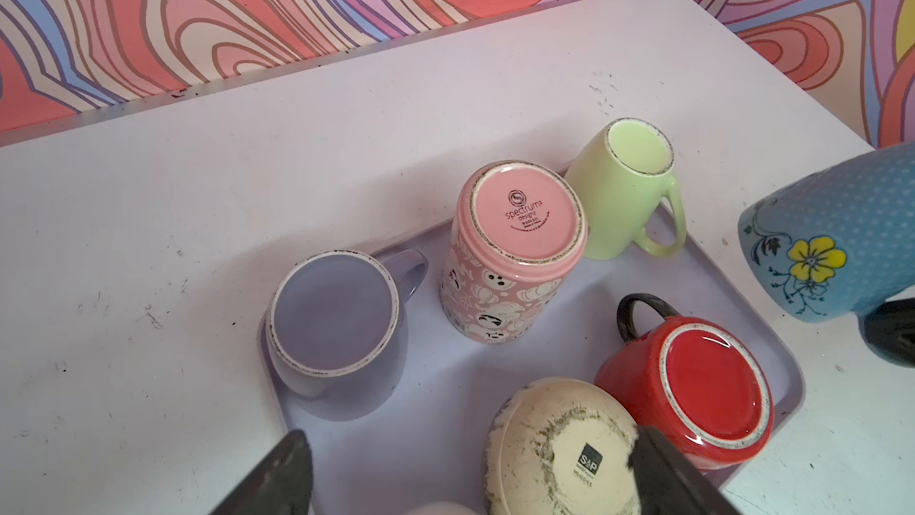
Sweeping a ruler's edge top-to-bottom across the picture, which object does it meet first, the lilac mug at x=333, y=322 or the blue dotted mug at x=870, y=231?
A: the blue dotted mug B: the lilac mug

A

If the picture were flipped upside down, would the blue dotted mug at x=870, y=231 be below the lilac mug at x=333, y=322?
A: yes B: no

A

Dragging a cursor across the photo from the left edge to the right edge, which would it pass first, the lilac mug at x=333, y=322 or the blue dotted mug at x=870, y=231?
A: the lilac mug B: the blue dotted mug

A

